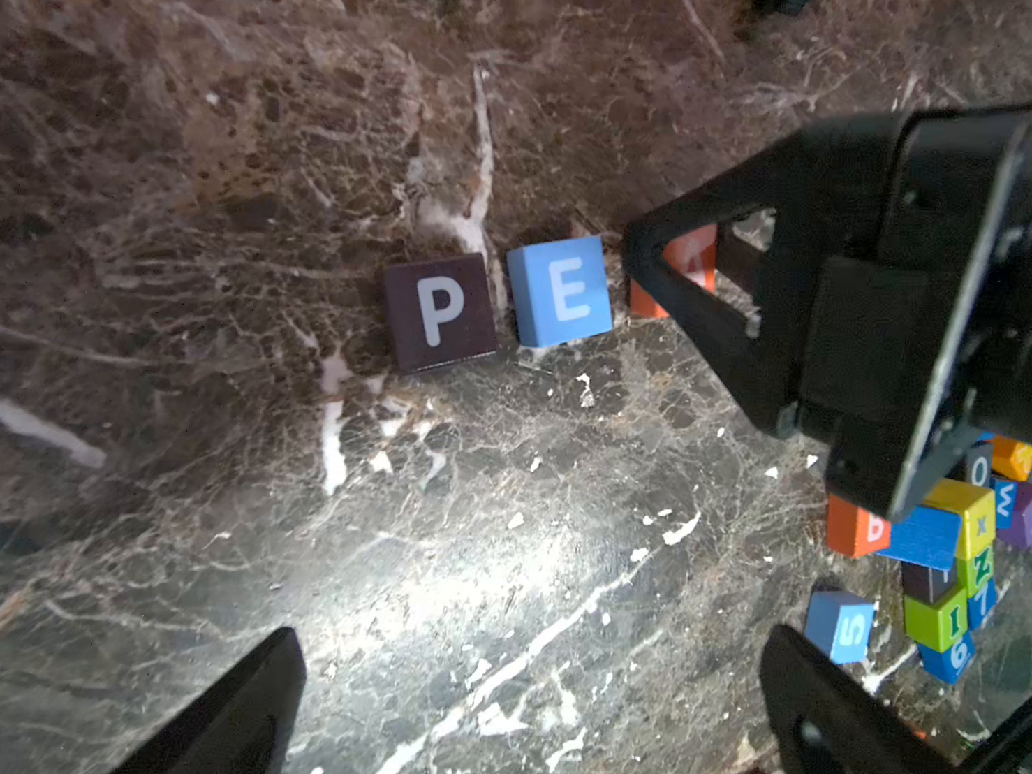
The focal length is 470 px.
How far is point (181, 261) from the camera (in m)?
0.12
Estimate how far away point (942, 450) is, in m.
0.09
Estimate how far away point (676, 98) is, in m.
0.18
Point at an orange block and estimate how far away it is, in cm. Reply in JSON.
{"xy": [856, 531], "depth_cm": 23.5}
